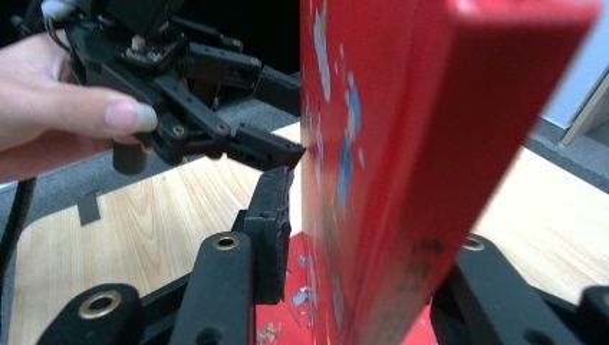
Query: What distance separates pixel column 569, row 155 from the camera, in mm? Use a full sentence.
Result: The camera sees pixel column 569, row 155 at a depth of 1265 millimeters.
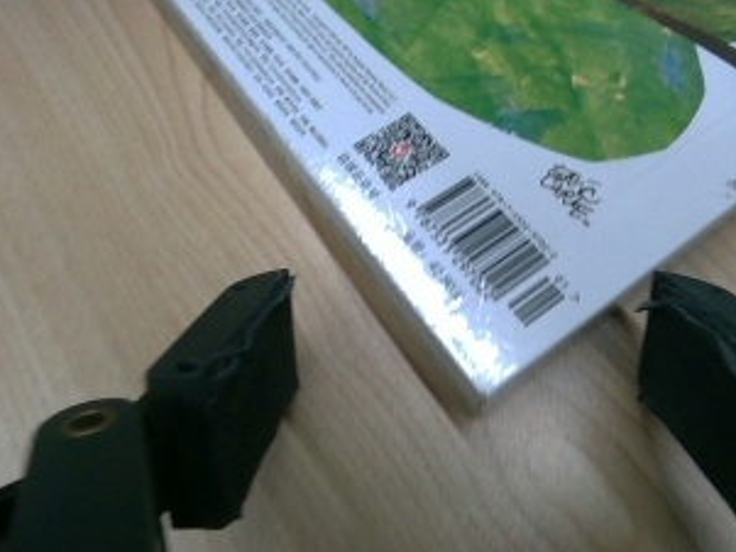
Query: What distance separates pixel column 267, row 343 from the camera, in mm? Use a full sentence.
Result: The camera sees pixel column 267, row 343 at a depth of 78 millimeters.
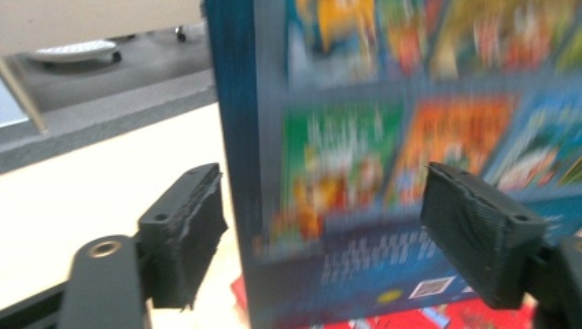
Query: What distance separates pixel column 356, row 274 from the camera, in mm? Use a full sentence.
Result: The camera sees pixel column 356, row 274 at a depth of 181 millimeters.
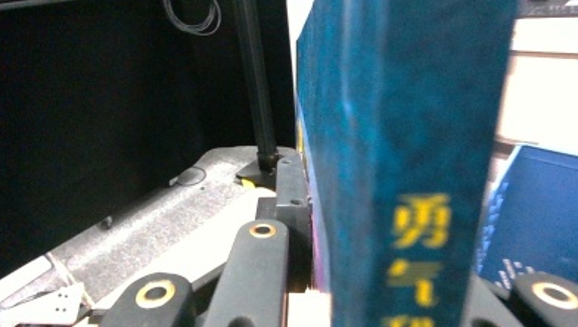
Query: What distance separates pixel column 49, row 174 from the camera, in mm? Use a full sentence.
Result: The camera sees pixel column 49, row 174 at a depth of 1222 millimeters.
